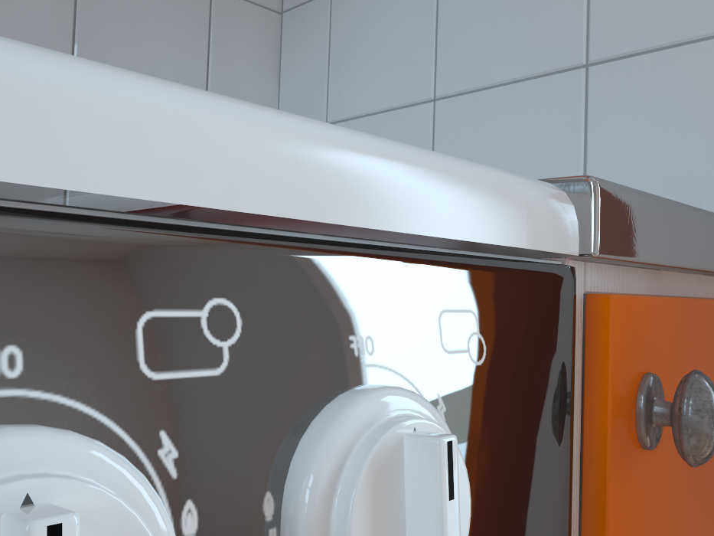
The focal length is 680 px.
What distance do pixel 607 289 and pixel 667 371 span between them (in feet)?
0.18

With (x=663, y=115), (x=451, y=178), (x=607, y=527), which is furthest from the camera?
(x=663, y=115)

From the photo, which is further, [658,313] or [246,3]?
[246,3]

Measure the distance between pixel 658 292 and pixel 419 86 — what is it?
1.72ft

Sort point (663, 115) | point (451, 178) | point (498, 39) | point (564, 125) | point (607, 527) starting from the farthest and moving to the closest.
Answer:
point (498, 39)
point (564, 125)
point (663, 115)
point (607, 527)
point (451, 178)

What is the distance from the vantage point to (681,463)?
0.34 meters

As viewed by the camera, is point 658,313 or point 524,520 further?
point 658,313

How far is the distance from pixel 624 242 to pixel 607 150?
389 mm

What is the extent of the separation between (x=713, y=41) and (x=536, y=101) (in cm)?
17

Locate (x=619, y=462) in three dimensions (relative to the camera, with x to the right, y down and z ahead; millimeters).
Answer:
(109, 81, 289)

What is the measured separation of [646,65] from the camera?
63 cm

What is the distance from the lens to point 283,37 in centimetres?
100

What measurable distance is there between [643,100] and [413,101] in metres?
0.28

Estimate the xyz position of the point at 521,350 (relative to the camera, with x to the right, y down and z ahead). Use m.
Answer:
(0.05, 0.03, 0.23)

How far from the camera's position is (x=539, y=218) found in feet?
0.80

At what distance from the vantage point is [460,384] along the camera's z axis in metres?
0.20

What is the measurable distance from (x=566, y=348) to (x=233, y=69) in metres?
0.81

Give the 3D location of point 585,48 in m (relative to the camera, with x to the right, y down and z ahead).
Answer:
(0.22, -0.21, 0.67)

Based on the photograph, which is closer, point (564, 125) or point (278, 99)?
point (564, 125)

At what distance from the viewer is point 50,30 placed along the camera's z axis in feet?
2.53

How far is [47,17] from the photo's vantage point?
2.52 ft

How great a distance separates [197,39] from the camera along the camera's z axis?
2.99 ft

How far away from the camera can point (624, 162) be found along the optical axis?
0.63 meters
